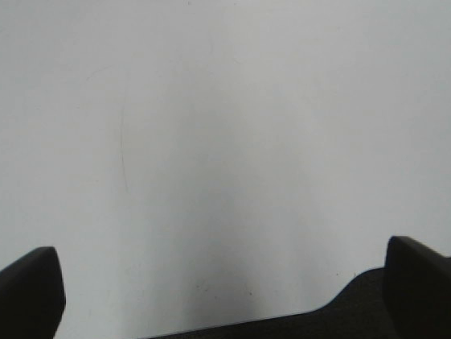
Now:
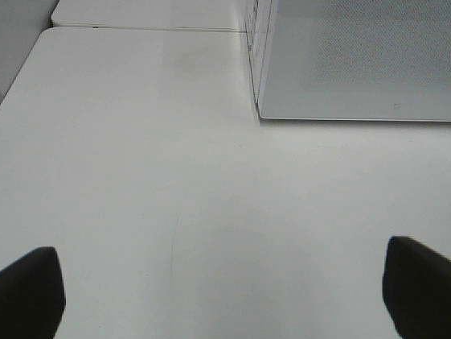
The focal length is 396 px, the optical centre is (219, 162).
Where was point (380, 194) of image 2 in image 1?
[361, 53]
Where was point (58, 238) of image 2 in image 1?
out of view
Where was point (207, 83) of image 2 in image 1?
out of view
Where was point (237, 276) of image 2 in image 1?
[203, 173]
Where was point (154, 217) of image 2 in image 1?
[97, 112]
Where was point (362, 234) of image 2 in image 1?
[341, 106]
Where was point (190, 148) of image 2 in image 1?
[129, 13]
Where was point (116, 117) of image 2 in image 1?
out of view
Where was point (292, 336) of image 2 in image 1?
[266, 230]
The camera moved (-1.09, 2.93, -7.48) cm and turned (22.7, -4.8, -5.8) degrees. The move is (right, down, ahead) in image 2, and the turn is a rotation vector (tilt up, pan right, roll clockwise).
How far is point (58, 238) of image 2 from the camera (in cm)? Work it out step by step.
Match in image 1: out of view, so can't triangulate
Depth by eye: about 40.6 cm
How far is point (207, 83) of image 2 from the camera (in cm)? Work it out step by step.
Match in image 1: out of view, so can't triangulate
Depth by eye: about 60.2 cm
